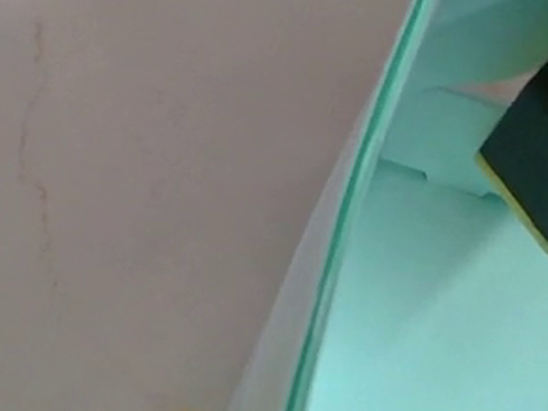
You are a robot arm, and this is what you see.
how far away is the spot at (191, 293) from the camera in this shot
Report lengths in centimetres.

22.8 centimetres

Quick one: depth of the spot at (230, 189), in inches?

9.6 inches

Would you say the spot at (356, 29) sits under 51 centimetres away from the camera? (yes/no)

Yes

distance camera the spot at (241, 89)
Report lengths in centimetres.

25.9 centimetres

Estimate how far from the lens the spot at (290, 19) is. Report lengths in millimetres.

274 millimetres

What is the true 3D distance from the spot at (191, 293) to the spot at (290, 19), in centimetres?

11.1 centimetres

